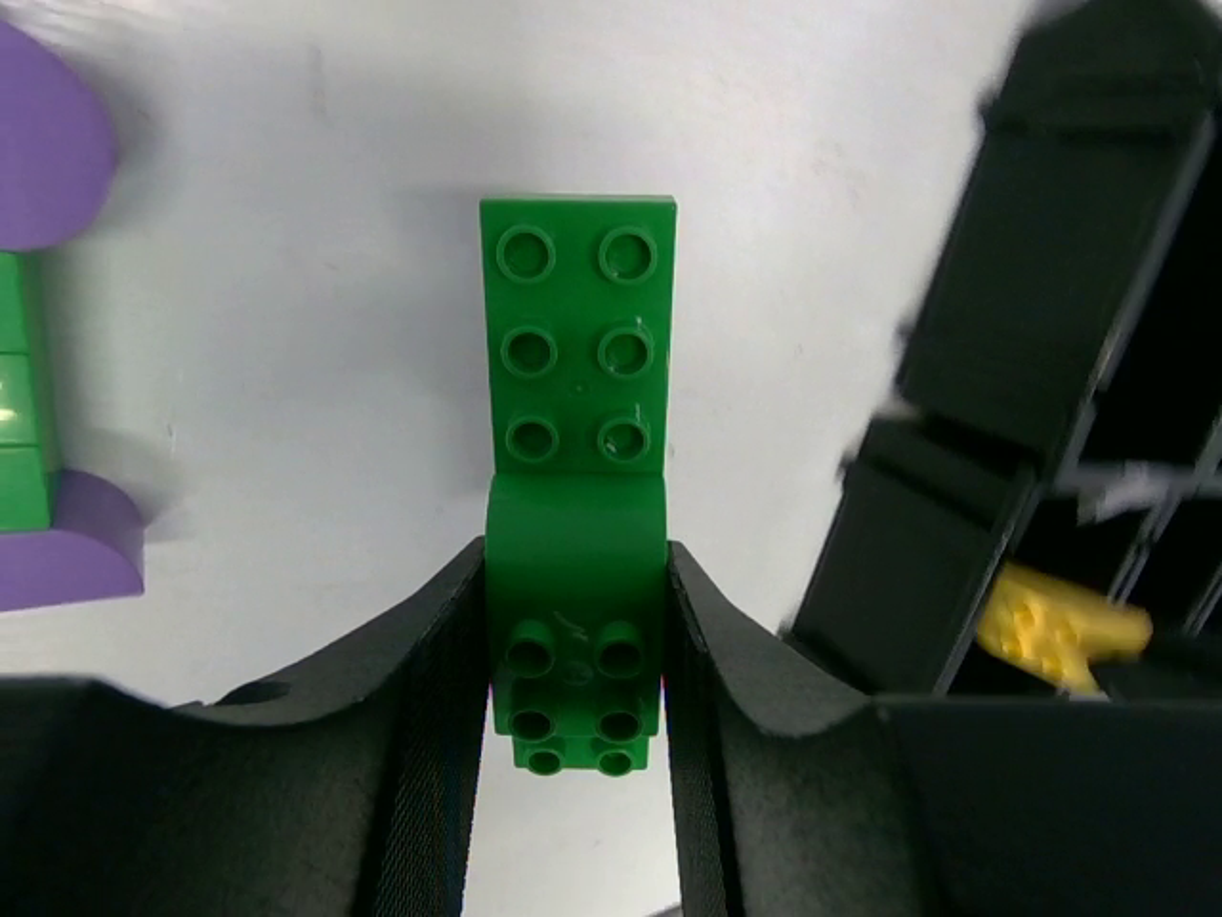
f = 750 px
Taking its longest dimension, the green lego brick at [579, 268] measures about 46 millimetres.
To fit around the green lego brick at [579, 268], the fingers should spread 30 millimetres.
